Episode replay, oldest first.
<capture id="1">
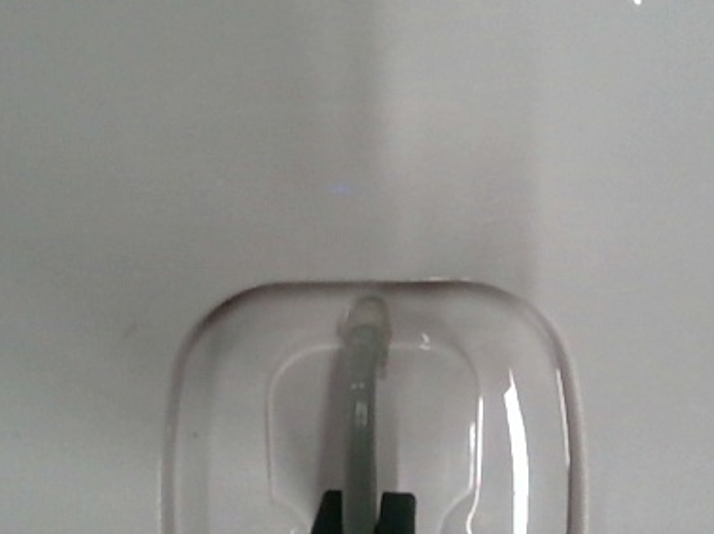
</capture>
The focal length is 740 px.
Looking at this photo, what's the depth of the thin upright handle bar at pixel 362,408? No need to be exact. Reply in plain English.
It's roughly 0.16m from the lens.
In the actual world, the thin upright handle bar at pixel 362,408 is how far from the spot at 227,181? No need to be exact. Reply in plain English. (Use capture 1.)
That's roughly 0.06m.
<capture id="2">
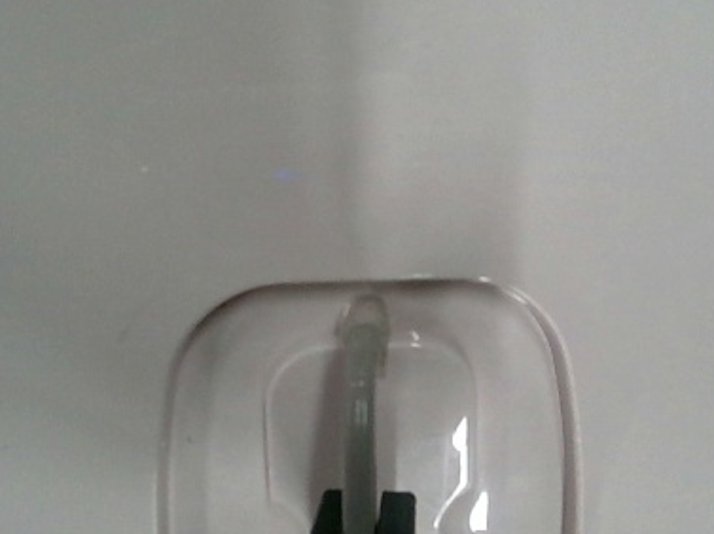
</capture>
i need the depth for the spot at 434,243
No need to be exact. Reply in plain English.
Depth: 0.16m.
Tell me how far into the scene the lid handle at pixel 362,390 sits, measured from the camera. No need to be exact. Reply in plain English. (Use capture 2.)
Depth: 0.16m.
